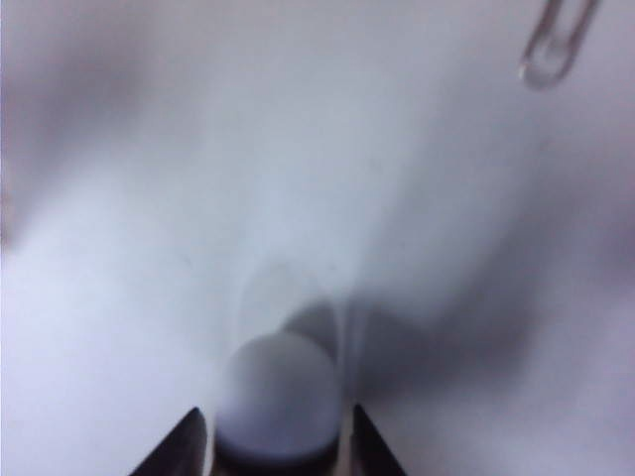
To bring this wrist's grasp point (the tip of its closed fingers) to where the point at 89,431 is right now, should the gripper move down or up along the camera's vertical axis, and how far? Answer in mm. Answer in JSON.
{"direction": "down", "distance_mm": 24}

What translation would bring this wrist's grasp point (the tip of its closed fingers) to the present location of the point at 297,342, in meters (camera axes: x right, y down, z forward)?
(0.003, -0.011, 0.015)

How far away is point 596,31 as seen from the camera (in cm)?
8.0

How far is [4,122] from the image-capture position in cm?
11.3

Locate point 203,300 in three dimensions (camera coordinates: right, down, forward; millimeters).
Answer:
(-31, 17, 116)

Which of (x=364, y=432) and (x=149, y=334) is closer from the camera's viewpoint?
(x=364, y=432)

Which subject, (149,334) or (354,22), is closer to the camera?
(354,22)

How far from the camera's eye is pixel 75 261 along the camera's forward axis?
12.2cm

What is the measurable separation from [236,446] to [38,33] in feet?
0.335

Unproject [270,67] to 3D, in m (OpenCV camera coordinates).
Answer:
(-0.011, -0.035, 0.095)

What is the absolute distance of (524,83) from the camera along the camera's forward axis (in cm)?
8.5

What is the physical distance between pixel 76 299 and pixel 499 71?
0.119 m

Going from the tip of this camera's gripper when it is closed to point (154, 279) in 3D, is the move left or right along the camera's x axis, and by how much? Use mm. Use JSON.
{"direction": "left", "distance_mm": 35}

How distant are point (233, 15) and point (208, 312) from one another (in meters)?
0.070

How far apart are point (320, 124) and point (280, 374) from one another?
56 millimetres

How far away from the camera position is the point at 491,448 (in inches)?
4.30

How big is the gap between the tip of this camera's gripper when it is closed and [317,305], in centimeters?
2.5

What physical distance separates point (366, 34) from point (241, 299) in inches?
2.65

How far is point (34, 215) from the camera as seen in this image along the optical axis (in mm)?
120

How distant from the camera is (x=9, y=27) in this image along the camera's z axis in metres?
0.106

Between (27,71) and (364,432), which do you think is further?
(27,71)

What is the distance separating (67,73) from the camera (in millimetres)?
106

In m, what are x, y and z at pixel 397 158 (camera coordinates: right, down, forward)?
(0.015, -0.016, 0.094)

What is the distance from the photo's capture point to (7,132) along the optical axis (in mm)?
114

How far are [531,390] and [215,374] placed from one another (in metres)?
0.078
